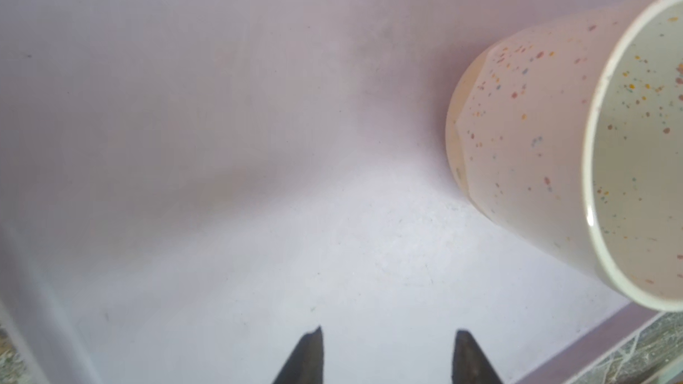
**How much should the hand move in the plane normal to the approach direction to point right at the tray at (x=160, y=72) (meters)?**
left by 0.089 m, then up by 0.043 m

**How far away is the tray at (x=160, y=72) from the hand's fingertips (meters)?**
0.126 m

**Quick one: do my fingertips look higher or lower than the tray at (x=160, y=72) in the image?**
lower

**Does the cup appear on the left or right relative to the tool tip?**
right

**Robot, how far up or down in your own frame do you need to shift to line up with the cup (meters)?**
up by 0.008 m

